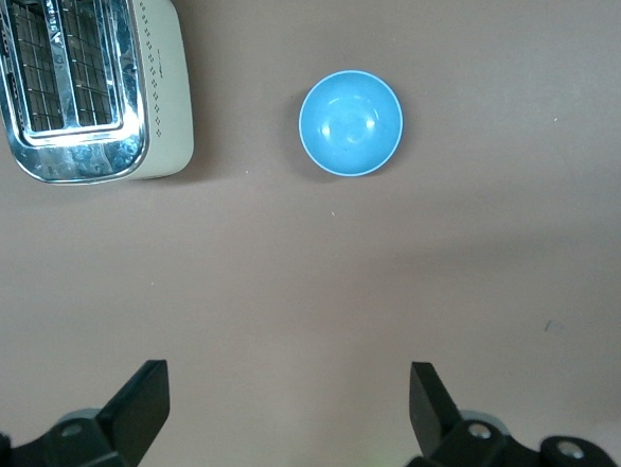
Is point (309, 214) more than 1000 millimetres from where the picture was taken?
no
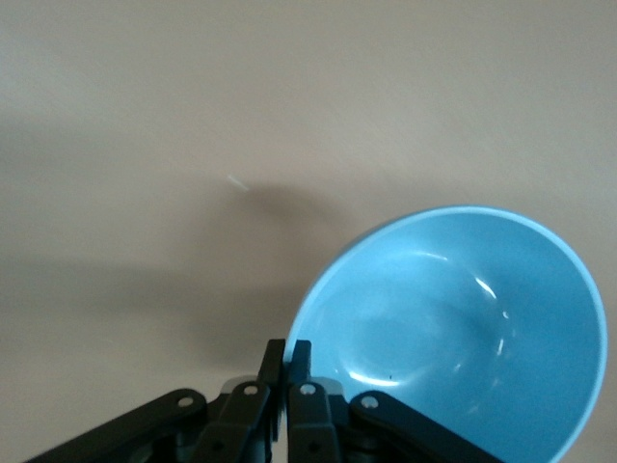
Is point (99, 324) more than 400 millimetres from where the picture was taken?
no
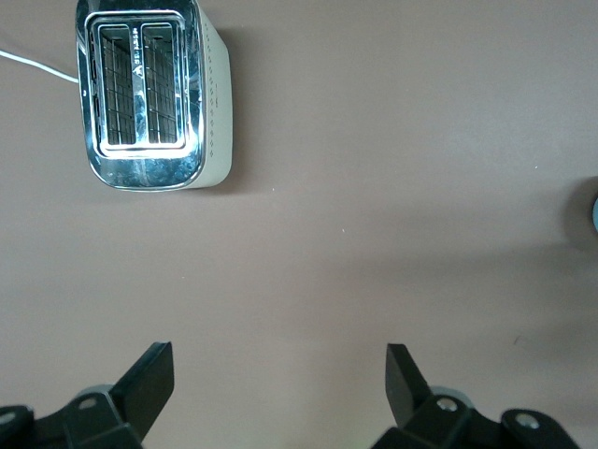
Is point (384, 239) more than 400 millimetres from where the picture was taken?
yes
